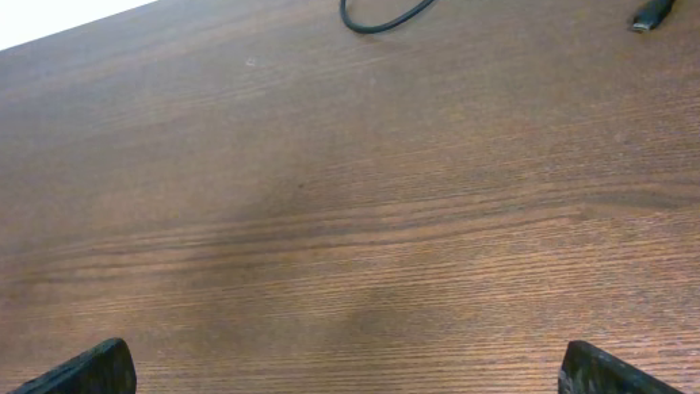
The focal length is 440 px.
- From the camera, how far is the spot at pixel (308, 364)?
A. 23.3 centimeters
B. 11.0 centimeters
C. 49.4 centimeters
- A
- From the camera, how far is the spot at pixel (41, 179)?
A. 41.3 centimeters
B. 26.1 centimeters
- A
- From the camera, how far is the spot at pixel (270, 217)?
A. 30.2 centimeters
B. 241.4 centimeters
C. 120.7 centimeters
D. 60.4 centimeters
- A
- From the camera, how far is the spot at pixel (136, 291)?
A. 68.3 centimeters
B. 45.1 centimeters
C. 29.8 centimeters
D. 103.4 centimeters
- C
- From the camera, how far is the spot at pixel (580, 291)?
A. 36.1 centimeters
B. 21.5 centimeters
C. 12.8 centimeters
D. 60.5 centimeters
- B
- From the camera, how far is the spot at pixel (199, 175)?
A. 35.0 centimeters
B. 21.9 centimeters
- A
